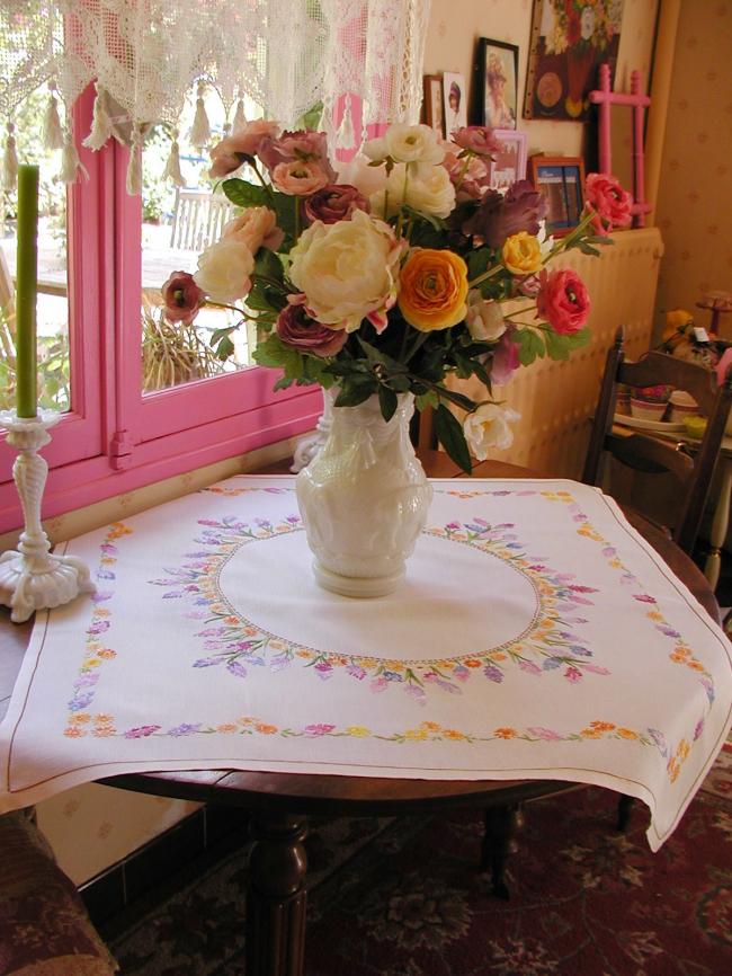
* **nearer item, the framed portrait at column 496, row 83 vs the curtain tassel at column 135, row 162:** the curtain tassel
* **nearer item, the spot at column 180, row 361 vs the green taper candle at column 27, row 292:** the green taper candle at column 27, row 292
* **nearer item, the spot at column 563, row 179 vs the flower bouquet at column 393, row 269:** the flower bouquet at column 393, row 269
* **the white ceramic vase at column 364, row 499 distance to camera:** 1.79 m
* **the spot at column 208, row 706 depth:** 1.61 m
